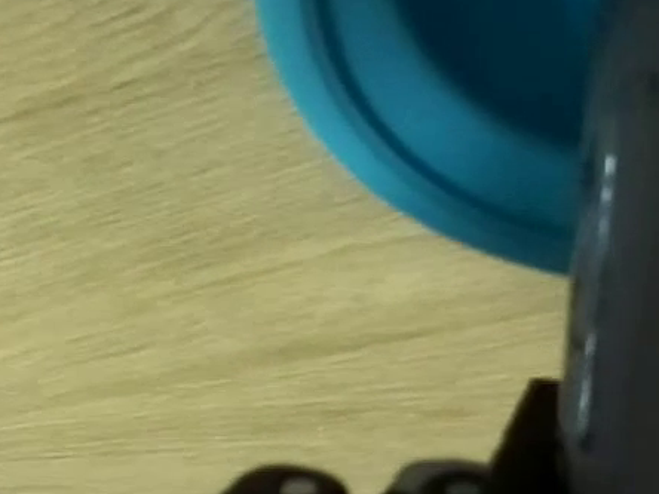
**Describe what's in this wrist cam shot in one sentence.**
A round blue dish-like object sits on a light wood-grain surface, with a blurry dark grey shape along the right edge and dark rounded tips at the bottom.

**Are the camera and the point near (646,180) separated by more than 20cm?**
No

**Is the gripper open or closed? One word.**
Open

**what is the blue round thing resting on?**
a light wood-grain surface

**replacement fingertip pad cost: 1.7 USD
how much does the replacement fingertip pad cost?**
1.7 USD

